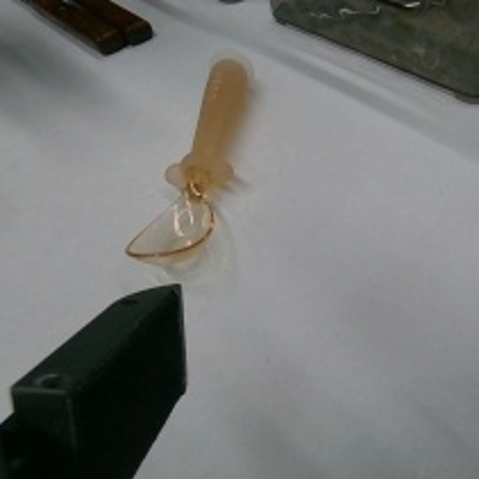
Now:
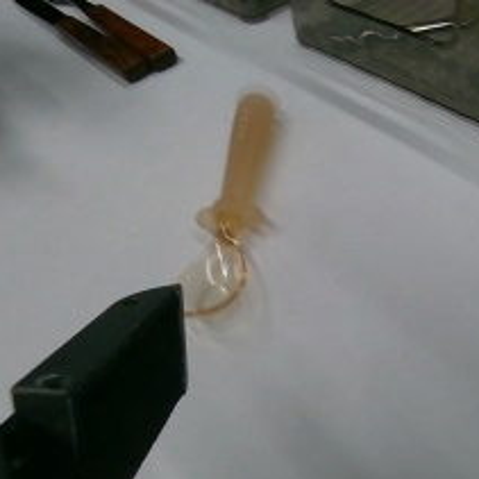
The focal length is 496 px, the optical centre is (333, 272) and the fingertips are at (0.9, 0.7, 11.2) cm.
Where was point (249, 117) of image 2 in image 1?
[221, 80]
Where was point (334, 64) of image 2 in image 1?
[309, 39]
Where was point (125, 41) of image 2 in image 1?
[101, 15]
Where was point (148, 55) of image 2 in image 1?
[124, 28]
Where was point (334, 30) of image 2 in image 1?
[311, 7]
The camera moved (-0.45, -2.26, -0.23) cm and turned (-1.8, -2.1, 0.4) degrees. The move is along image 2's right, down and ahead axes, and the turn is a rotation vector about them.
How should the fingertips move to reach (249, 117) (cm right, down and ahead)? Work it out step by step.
In image 1: (221, 80)
Lens distortion: small
Corrected for the turn = (221, 80) rotated by (1.8, 2.1, -0.4) degrees = (237, 64)
Shift in y = 64 - 117 = -53 px
Pixels from centre = 64 - 272 = -208 px
Depth = (focal length × move down - pixels from centre × move ahead) / shift = (496 × (-2.26) - (-208) × (-0.23)) / (-53) = (-1120.96 - 47.84) / (-53) = -1168.8 / (-53) = 22.1 cm
Right of the camera = (x - centre x) × depth / focal length = (249 - 333) × 22.1 / 496 = -3.7 cm
Down from the camera = (y - centre y) × depth / focal length = (117 - 272) × 22.1 / 496 = -6.9 cm
From the fingertips = (right, down, depth) - fingertips = (-3.7, -6.9, 22.1) - (0.9, 0.7, 11.2) = (-4.6, -7.6, 10.9) cm
Would the fingertips close on that exact spot? no
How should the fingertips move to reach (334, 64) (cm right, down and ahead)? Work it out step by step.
In image 1: (309, 39)
Lens distortion: small
Corrected for the turn = (309, 39) rotated by (1.8, 2.1, -0.4) degrees = (325, 20)
Shift in y = 20 - 64 = -44 px
Pixels from centre = 20 - 272 = -252 px
Depth = (focal length × move down - pixels from centre × move ahead) / shift = (496 × (-2.26) - (-252) × (-0.23)) / (-44) = (-1120.96 - 57.96) / (-44) = -1178.92 / (-44) = 26.8 cm
Right of the camera = (x - centre x) × depth / focal length = (334 - 333) × 26.8 / 496 = 0.1 cm
Down from the camera = (y - centre y) × depth / focal length = (64 - 272) × 26.8 / 496 = -11.2 cm
From the fingertips = (right, down, depth) - fingertips = (0.1, -11.2, 26.8) - (0.9, 0.7, 11.2) = (-0.8, -11.9, 15.6) cm
Would the fingertips close on that exact spot? no
